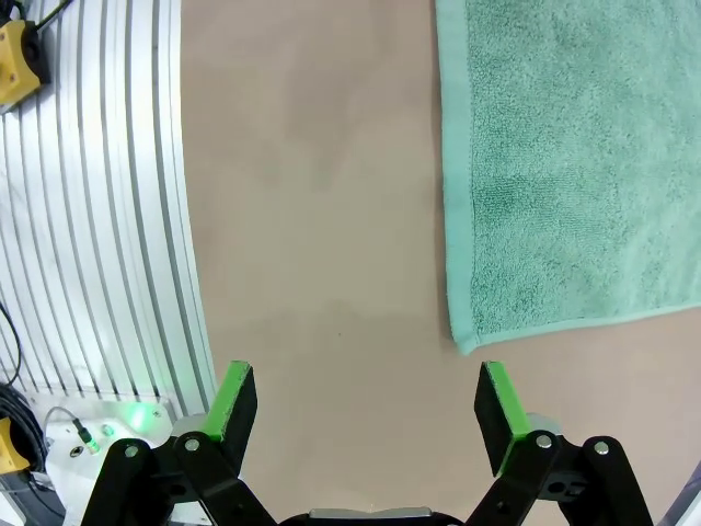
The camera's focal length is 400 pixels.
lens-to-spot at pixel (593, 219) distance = 9 inches
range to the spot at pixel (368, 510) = 12 inches
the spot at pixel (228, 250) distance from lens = 9 inches
